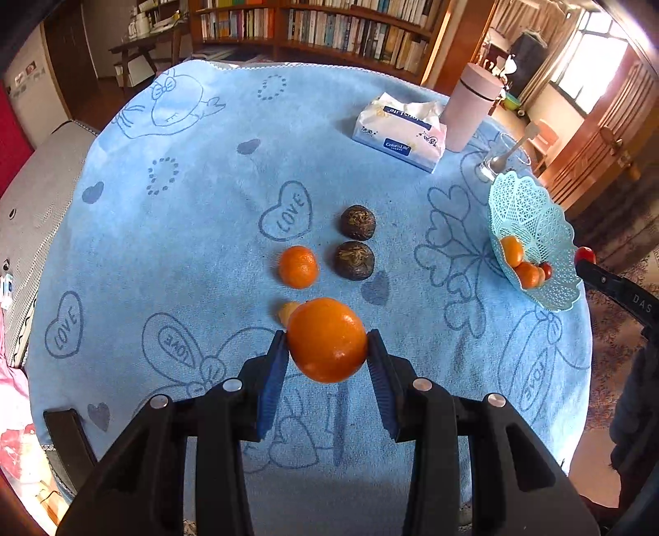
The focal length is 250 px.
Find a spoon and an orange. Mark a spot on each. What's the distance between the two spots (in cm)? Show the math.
Spoon: pixel (497, 164), depth ≈ 33.3 cm
Orange: pixel (325, 335), depth ≈ 10.6 cm
Gap in the image plane ≈ 36.0 cm
Depth gap = 33.3 − 10.6 = 22.7 cm
Total distance = √(gap in the image plane² + depth gap²) = √(36.0² + 22.7²) = 42.6 cm
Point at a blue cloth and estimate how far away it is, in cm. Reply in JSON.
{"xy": [218, 170], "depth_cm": 28.3}
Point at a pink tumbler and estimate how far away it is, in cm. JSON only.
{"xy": [477, 90], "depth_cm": 24.3}
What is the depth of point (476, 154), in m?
0.372
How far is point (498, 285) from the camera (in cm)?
27.5
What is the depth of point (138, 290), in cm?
21.7
